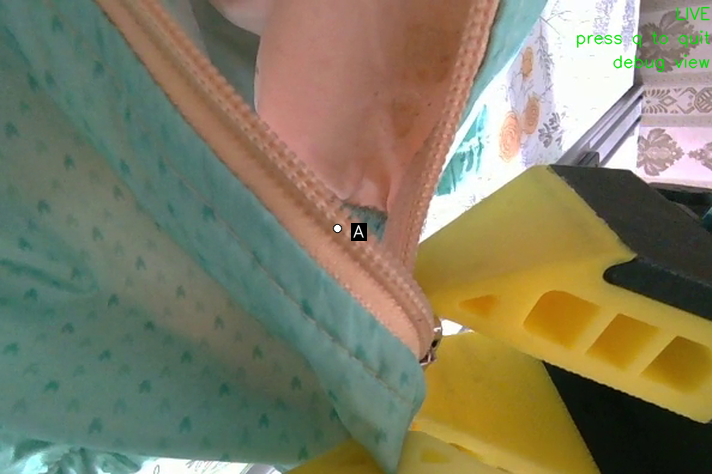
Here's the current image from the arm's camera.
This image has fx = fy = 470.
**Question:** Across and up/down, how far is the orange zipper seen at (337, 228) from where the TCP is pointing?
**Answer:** Correction is 0.8 centimetres to the left and 5.2 centimetres up.

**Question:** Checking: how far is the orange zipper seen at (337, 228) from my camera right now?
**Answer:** The depth is 6.2 centimetres.

